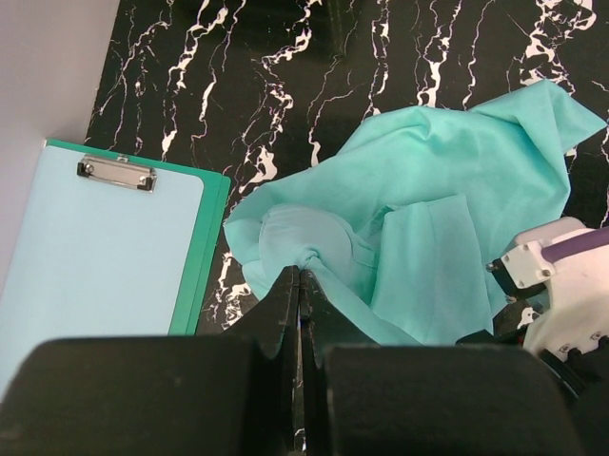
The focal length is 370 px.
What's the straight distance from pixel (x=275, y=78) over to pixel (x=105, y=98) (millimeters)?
~217 millimeters
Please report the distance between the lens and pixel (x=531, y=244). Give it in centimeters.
~17.6 centimeters
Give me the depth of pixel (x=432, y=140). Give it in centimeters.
~35.6 centimeters
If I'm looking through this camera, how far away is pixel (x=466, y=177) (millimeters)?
~362 millimeters
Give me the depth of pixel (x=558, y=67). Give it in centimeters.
~37.0 centimeters
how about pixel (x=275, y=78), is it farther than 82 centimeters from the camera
No
